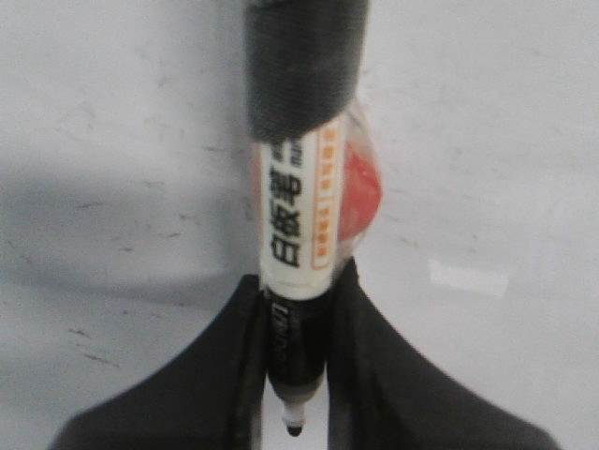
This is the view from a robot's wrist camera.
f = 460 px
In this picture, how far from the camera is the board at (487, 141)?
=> 4.3 inches.
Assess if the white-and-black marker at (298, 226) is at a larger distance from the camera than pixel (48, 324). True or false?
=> False.
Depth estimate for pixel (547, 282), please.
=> 5.1 inches.
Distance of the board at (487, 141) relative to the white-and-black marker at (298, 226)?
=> 2.1 inches.
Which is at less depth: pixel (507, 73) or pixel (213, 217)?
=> Pixel (507, 73).
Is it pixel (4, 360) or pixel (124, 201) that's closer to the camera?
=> Pixel (124, 201).
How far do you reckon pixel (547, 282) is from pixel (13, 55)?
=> 5.9 inches.
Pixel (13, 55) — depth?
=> 4.2 inches.
